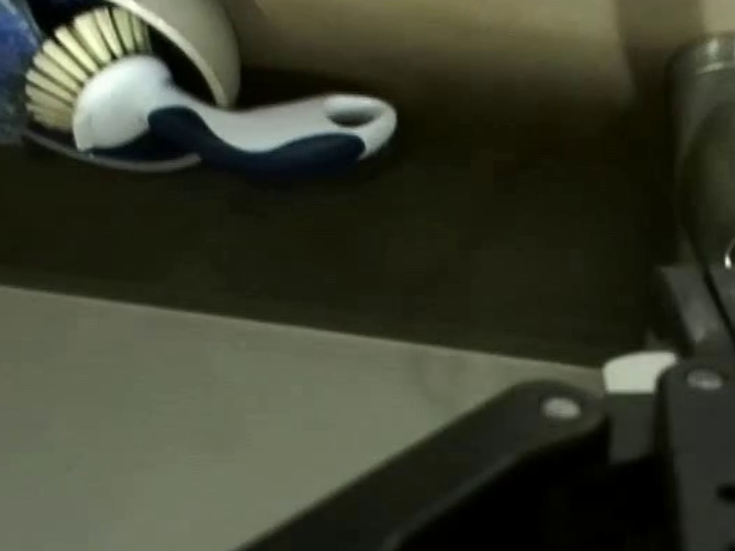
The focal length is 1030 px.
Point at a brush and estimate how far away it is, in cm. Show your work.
Pixel: (100, 89)
Opposite edges: (35, 55), (345, 165)
Size in pixels = √((345 − 35)² + (165 − 55)²) = 329 px
Real size ≈ 13.8 cm
Depth = focal length × real size ÷ size in pixels = 1030 × 13.8 ÷ 329 = 43.2 cm
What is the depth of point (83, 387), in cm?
48.5
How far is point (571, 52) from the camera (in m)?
0.464
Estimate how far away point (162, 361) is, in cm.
49.1
